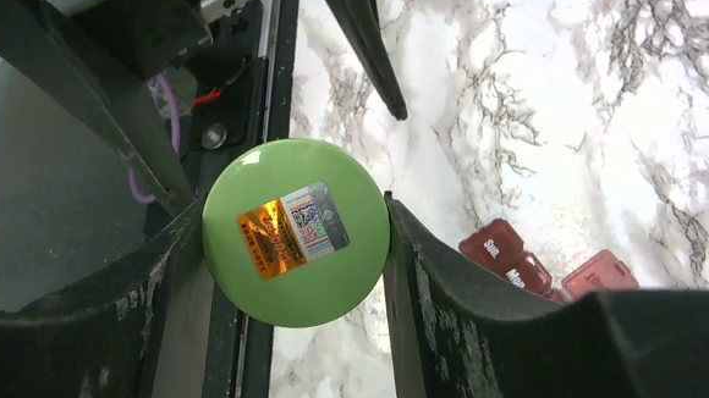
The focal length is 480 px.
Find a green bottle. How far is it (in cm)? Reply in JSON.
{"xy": [295, 213], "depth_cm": 12.3}
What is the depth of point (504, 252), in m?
0.330
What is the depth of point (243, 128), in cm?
49.4
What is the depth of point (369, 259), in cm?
12.3
